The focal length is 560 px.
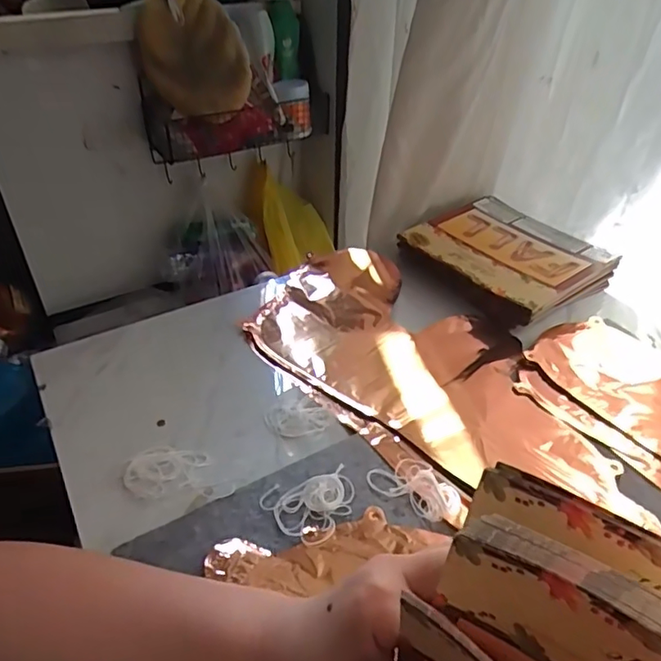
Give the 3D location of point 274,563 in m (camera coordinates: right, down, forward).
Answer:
(-0.039, 0.161, 0.386)

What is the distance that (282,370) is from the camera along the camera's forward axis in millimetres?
548

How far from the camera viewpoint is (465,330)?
597 mm

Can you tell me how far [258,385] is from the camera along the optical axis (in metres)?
0.532

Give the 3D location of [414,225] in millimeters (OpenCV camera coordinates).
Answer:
(107, -134, 711)

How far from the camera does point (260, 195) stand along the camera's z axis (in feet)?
3.812

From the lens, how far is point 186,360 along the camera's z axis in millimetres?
560

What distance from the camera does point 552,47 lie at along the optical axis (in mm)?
634

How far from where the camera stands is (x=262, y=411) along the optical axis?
0.505 m

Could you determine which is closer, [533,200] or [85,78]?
[533,200]

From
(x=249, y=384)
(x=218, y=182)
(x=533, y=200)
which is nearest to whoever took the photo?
(x=249, y=384)

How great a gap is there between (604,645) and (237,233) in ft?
3.416

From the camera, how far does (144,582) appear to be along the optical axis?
0.337 m

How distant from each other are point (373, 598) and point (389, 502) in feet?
0.564

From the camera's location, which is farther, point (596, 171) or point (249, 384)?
point (596, 171)

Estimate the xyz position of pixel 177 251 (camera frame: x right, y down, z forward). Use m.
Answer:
(-0.300, -0.155, 1.094)

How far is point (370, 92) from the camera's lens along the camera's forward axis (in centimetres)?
79.2

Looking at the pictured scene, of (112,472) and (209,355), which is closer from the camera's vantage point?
(112,472)

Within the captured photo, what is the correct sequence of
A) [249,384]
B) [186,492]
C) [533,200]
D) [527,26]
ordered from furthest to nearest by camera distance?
[533,200]
[527,26]
[249,384]
[186,492]

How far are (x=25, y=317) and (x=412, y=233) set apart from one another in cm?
87.2

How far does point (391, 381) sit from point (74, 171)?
80.0 centimetres

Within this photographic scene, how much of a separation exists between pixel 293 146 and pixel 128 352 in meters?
0.697

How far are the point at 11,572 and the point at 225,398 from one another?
0.217m
